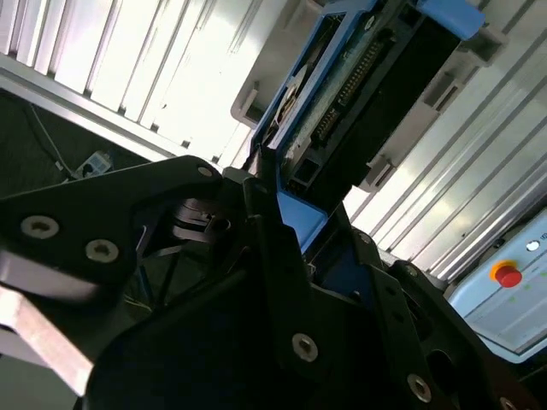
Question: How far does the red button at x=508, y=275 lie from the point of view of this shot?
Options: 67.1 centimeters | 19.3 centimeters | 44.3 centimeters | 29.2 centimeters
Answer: 44.3 centimeters

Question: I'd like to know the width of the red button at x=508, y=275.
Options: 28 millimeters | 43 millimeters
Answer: 28 millimeters

